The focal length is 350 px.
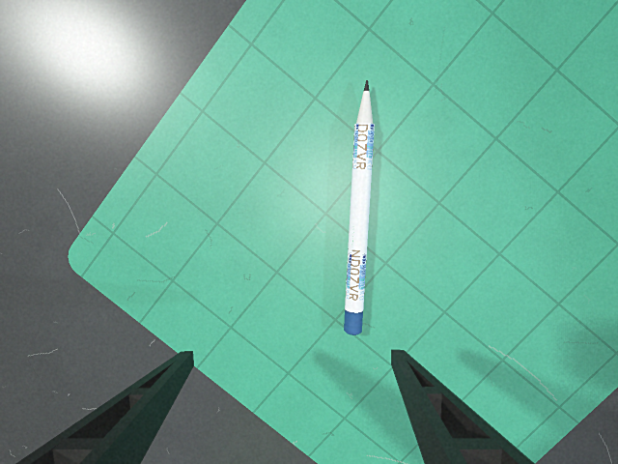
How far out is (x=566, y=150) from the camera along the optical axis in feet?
0.548

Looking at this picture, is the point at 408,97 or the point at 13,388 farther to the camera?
the point at 13,388

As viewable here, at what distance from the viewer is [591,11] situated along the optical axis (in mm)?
159

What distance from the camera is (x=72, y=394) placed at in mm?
200

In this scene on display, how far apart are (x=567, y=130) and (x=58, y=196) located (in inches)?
10.19

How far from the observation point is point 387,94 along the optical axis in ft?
0.552

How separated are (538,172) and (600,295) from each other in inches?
2.77

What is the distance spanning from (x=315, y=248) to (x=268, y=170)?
4.7cm

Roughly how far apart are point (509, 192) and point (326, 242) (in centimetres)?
9.3

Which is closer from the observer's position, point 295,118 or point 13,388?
point 295,118

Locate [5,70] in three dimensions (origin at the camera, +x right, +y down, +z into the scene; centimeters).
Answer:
(-15.5, -8.3, 17.8)

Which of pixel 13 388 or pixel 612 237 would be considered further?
pixel 13 388

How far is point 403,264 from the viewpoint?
0.587 ft

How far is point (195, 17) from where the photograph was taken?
6.66 inches

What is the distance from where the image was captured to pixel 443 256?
17.7 cm

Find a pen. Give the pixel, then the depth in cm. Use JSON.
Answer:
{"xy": [359, 216], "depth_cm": 16.7}

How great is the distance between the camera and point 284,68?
6.67 inches

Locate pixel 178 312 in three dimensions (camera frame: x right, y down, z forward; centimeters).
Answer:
(-7.1, 4.4, 18.9)
